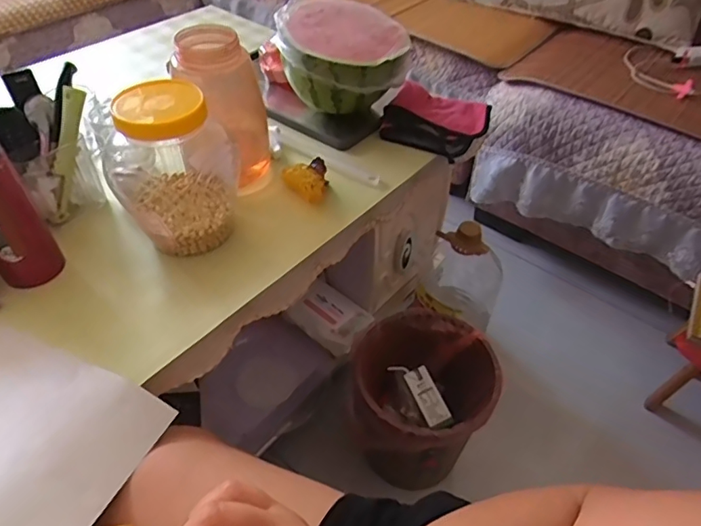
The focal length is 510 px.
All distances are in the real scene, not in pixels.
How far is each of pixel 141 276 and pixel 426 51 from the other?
92.3 cm

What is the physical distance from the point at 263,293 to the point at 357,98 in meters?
0.353

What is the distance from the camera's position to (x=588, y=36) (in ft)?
4.271

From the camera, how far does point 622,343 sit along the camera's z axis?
1.195m

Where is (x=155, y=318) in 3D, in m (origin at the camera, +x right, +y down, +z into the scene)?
(-0.229, 0.066, 0.602)

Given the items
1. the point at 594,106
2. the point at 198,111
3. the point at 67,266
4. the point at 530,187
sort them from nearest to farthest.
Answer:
the point at 198,111 < the point at 67,266 < the point at 594,106 < the point at 530,187

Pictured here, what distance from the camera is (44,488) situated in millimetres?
443

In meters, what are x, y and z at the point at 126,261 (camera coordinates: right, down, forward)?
(-0.283, -0.002, 0.650)

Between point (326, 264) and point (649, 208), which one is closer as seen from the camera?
point (326, 264)

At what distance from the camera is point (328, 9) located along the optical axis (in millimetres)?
807

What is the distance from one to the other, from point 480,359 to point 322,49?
543 mm

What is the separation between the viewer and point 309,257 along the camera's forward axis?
2.230 ft

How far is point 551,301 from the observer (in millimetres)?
1253

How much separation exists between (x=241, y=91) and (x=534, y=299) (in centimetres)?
88.8

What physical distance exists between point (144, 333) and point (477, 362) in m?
0.520

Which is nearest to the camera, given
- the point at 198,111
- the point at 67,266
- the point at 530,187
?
the point at 198,111

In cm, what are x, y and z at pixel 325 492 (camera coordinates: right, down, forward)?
(-2.5, 23.0, 51.2)

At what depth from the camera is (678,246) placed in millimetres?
1059

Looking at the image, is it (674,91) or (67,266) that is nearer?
(67,266)

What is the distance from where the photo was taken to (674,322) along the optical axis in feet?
3.882

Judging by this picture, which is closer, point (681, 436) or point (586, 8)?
point (681, 436)

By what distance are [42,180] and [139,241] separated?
0.449ft

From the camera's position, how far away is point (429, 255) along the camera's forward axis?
1.080m
